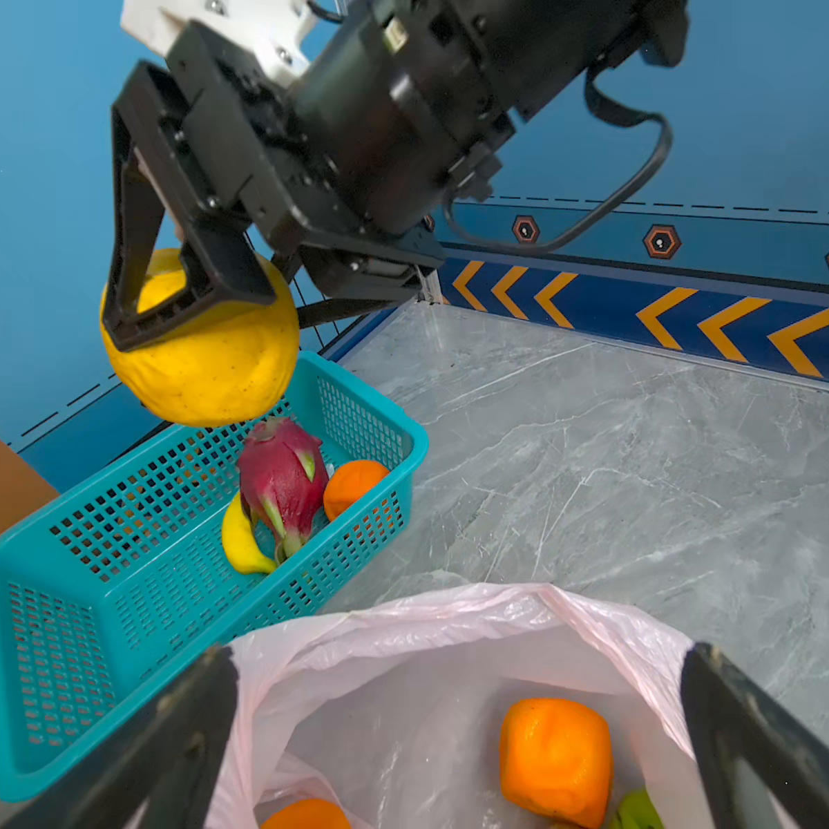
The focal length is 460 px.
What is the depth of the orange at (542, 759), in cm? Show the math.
Actual size ≈ 6.6 cm
Endpoints: (499, 753), (612, 769)
Size in the image = √((612 − 499)² + (769 − 753)²) = 114 px
Distance = focal length × actual size ÷ size in the image = 460 × 6.6 ÷ 114 = 26.6 cm
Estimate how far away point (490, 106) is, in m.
0.136
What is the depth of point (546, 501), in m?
0.477
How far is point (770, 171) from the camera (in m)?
0.493
